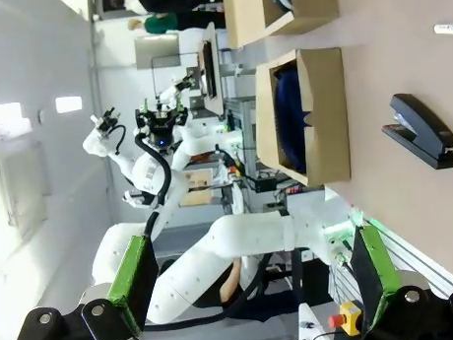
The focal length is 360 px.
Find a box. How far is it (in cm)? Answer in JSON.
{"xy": [320, 67], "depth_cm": 59.6}
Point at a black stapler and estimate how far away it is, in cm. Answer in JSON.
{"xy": [420, 131], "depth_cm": 37.4}
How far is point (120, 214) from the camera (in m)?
5.246
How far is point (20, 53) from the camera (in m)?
2.739
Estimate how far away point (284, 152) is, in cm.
78.9
